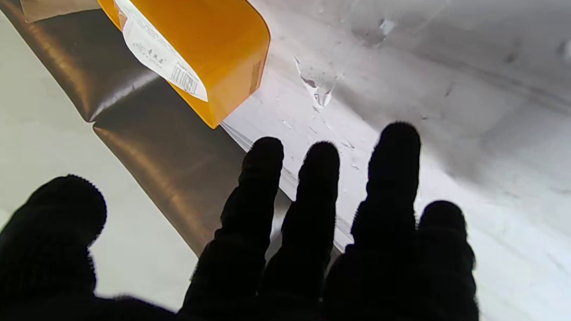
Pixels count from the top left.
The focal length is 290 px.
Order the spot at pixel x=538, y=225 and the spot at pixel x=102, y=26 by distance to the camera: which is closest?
the spot at pixel x=538, y=225
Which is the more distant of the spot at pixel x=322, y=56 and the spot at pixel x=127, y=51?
the spot at pixel x=127, y=51
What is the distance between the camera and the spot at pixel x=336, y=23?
14.5 cm
